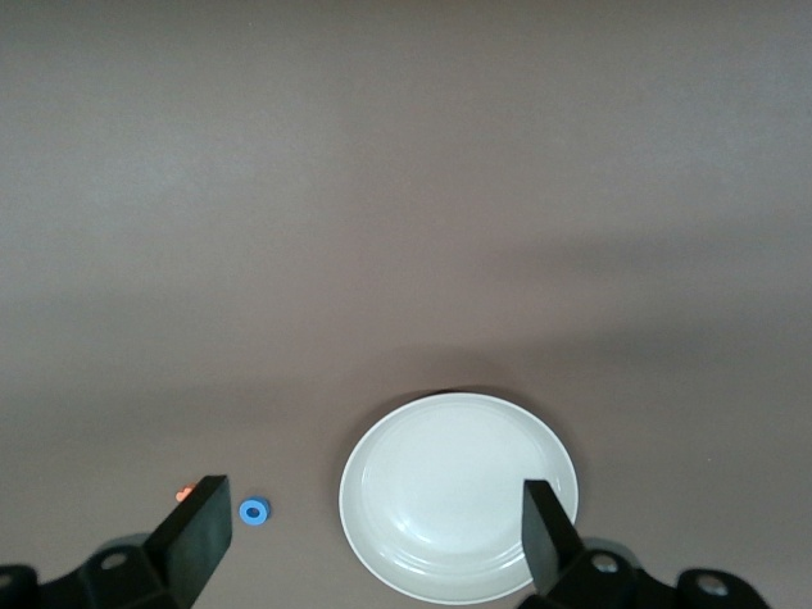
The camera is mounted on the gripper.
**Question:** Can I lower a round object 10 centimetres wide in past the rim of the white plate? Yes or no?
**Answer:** yes

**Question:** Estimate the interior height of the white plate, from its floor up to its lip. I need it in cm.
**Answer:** 2 centimetres

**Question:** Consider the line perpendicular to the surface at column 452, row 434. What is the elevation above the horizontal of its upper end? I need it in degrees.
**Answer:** 88°

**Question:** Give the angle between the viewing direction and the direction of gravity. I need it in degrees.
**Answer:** 12°

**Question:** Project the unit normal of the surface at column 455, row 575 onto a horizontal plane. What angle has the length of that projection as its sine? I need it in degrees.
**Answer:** 24°

